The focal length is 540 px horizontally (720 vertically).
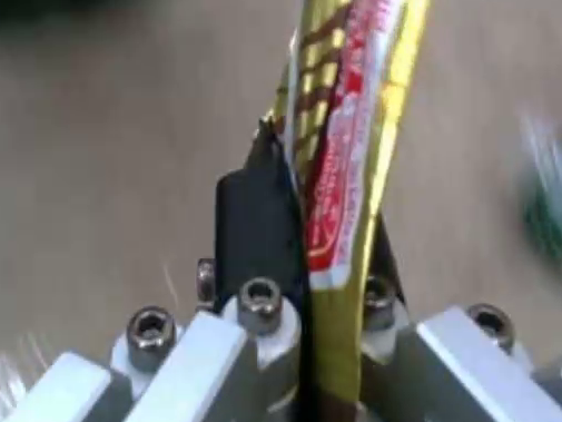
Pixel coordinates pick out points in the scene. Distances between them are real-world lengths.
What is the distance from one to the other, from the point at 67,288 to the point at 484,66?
18.57 inches

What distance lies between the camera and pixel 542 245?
504 mm

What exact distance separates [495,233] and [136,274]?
322 millimetres

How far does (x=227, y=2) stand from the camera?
2.125 ft

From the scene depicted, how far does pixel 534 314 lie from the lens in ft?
1.541

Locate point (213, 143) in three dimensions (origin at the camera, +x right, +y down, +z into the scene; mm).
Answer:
(-69, -51, 540)

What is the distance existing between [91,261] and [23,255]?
62 mm

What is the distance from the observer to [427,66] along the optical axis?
611 millimetres

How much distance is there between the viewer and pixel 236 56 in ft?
1.979

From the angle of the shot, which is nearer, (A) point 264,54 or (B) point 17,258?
(B) point 17,258

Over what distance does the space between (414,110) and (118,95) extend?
31.4cm

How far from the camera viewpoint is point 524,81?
607 mm

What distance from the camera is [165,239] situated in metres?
0.482

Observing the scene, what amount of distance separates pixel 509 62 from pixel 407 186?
0.194 m

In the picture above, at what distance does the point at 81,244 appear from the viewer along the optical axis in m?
0.475

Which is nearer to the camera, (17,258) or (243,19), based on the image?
(17,258)

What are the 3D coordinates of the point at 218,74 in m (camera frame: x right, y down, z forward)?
(-0.069, -0.113, 0.588)

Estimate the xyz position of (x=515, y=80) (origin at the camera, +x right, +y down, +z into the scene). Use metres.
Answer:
(0.253, -0.107, 0.607)

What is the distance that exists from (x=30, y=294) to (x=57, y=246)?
1.58 inches

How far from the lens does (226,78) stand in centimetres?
58.7
